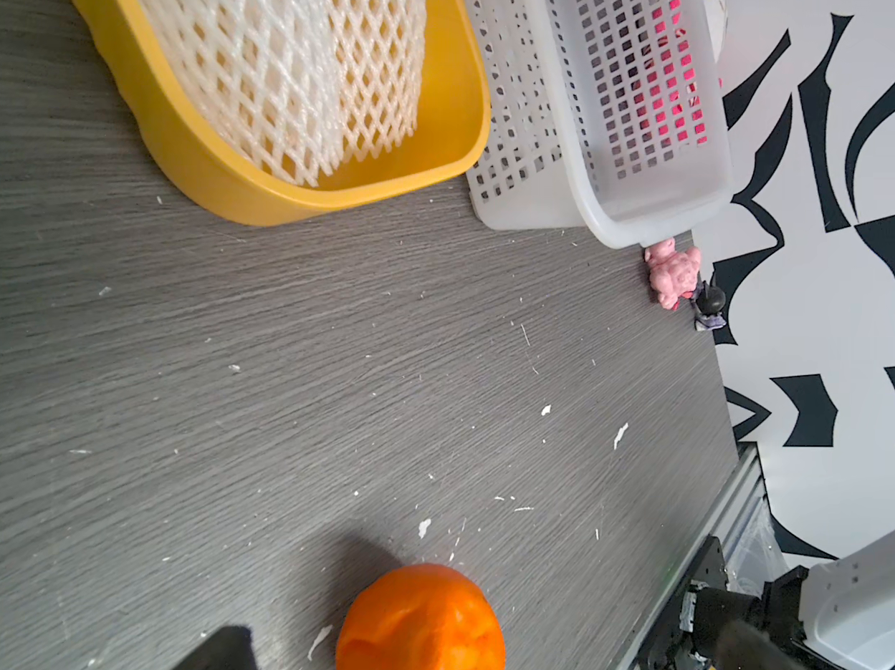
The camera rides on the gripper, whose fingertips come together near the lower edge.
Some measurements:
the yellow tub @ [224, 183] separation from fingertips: 16.5 centimetres
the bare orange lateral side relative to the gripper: left
